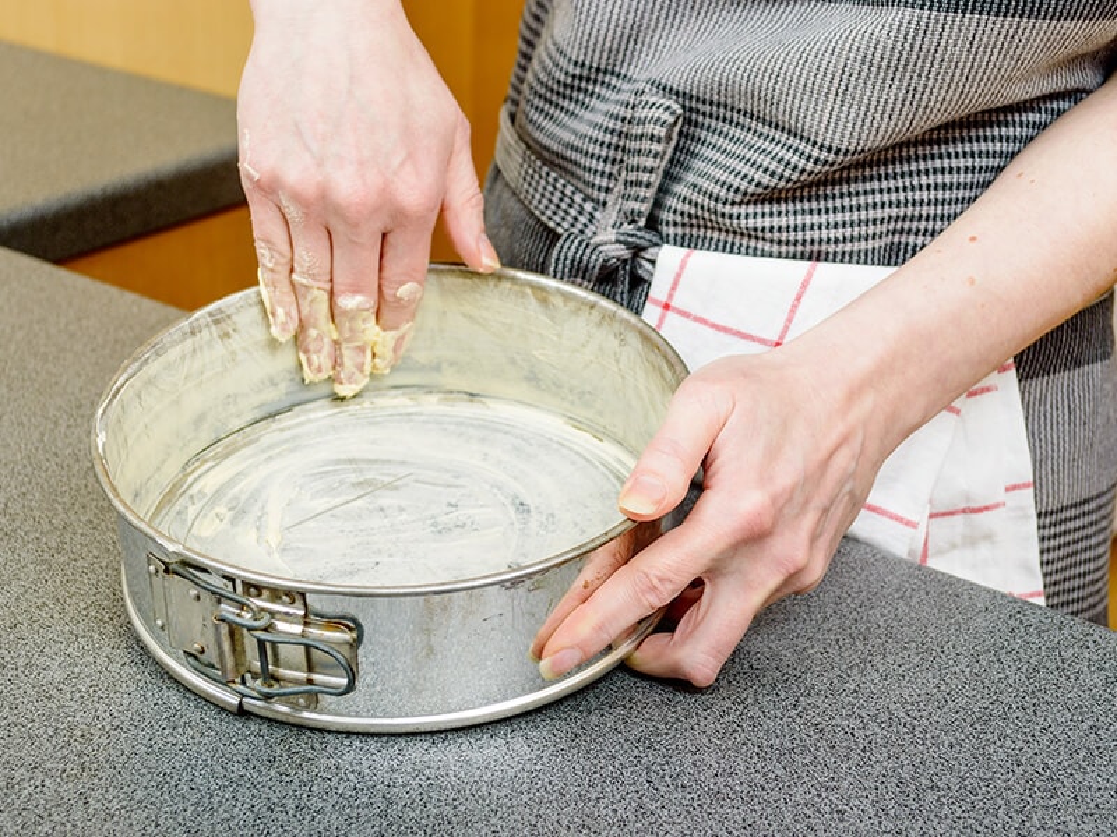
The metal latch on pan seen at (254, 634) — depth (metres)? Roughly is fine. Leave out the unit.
0.69
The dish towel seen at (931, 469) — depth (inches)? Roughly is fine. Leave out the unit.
35
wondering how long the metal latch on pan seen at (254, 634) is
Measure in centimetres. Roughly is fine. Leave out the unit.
9
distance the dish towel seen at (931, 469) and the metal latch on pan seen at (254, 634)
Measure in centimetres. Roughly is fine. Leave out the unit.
36
